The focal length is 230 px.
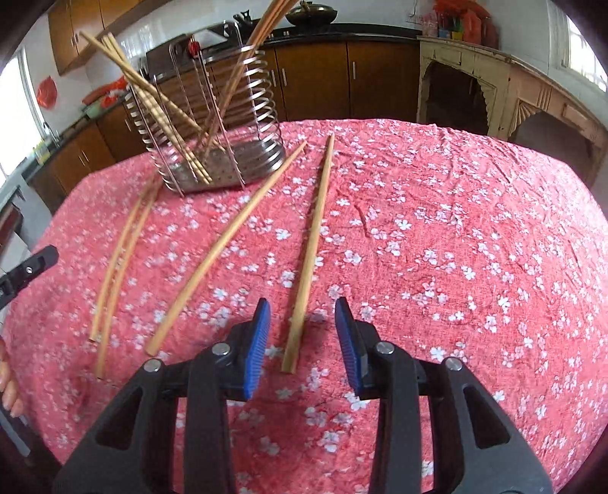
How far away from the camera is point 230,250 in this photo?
16.8 cm

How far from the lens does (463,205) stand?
6.79 inches

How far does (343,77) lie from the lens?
970 millimetres

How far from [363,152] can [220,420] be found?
25.3 cm

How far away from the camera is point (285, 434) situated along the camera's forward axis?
89 mm

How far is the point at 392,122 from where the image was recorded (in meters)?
0.28

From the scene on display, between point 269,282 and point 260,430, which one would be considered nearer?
point 260,430

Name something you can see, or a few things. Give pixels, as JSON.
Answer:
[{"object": "cream side table", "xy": [505, 87]}, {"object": "wire utensil holder", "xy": [212, 129]}]

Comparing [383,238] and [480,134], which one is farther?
[480,134]

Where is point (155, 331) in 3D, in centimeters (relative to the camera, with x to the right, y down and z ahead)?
(-10.2, 5.8, 13.0)

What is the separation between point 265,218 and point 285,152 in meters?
0.09

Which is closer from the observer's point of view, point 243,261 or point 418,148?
point 243,261

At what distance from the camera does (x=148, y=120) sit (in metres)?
0.17

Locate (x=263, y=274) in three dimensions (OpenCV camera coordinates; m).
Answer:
(-0.026, 0.017, 0.151)

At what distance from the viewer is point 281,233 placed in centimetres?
17.2

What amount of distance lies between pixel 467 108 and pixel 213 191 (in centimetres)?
124.4

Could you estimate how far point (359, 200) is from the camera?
0.612ft

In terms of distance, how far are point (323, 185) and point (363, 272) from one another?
3.55 inches
